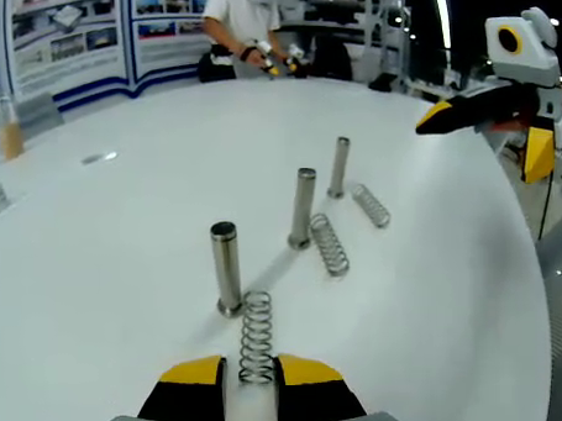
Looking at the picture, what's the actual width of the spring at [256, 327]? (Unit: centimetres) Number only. 1.6
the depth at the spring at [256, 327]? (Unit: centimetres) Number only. 13.7
